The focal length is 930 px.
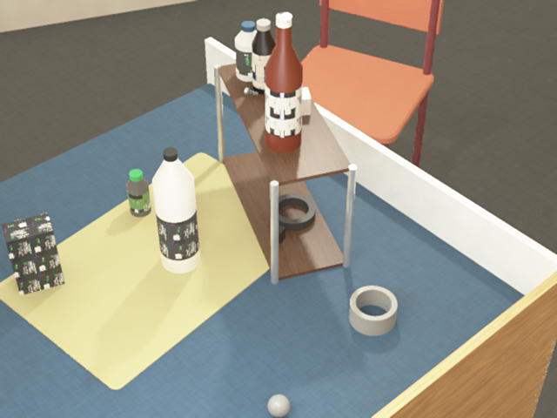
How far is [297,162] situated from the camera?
1917 mm

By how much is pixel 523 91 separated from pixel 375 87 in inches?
41.47

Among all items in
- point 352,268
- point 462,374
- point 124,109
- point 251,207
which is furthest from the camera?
point 124,109

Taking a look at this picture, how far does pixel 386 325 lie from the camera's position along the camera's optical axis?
192.7 centimetres

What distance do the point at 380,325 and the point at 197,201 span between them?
58.8cm

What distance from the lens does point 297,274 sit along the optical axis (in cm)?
206.4

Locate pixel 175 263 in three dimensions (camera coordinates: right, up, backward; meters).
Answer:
(-0.229, -0.121, -2.050)

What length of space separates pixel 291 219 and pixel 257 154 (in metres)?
0.261

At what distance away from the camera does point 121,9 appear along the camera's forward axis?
4.307 m

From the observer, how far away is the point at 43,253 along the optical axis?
1970 mm

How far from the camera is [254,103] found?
2076 millimetres

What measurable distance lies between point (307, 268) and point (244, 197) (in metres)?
0.285

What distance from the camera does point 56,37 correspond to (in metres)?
4.157

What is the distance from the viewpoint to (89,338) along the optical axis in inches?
75.98

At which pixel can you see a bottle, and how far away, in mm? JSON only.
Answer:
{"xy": [138, 194], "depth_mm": 2164}

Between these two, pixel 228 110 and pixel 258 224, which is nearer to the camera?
pixel 258 224

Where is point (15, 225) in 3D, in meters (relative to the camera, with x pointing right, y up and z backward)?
(-0.555, -0.036, -1.949)

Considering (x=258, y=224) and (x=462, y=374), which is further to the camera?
(x=258, y=224)
